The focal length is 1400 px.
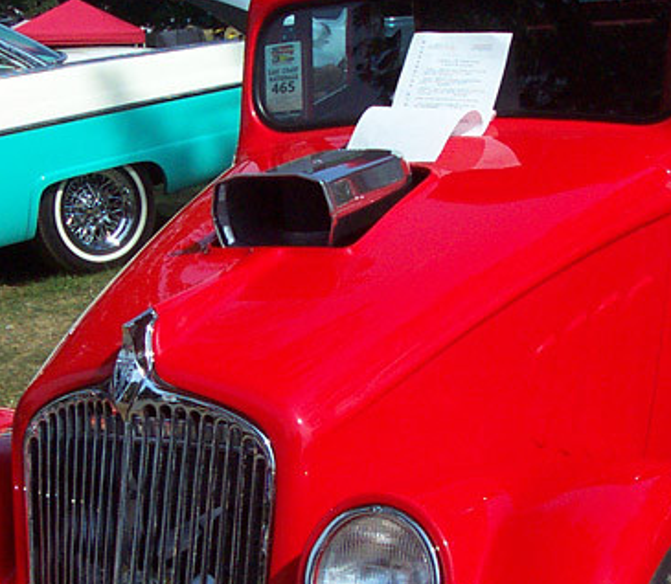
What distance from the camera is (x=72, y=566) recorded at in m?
2.78

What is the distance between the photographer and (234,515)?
8.51ft

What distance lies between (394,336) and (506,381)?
0.90ft

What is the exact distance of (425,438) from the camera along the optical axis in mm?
2716

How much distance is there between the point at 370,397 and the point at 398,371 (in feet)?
0.28

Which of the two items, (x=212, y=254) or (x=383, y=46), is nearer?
(x=212, y=254)

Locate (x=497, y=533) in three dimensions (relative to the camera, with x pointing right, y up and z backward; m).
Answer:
(0.30, -0.45, -2.60)

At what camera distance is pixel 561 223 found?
303cm

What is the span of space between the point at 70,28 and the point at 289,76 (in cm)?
2491

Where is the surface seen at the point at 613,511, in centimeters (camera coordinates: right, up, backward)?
(52, -41, -260)

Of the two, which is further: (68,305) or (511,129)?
(68,305)

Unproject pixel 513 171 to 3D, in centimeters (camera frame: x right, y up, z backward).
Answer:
(42, 28, -332)

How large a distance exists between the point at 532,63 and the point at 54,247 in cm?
549

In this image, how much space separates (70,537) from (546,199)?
1.27 metres

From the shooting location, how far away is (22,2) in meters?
58.1

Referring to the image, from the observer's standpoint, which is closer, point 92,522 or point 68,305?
point 92,522

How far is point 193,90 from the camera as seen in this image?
9088mm

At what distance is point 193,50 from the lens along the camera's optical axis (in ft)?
30.2

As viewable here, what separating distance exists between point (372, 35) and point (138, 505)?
179cm

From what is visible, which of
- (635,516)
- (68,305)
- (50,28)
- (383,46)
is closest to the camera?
(635,516)

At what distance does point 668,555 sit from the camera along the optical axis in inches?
104

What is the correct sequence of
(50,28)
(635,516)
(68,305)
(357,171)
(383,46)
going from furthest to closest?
(50,28) → (68,305) → (383,46) → (357,171) → (635,516)

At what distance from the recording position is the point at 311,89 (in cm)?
412
